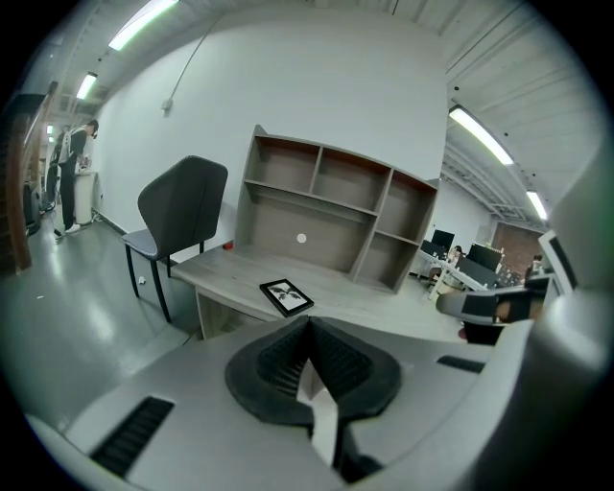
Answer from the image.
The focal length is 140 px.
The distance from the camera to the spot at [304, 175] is 686 millimetres.
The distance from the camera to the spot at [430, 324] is 455 millimetres.
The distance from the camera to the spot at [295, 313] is 394 millimetres.
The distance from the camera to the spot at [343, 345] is 69 millimetres.
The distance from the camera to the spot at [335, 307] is 468 millimetres.
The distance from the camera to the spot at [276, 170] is 693 millimetres.
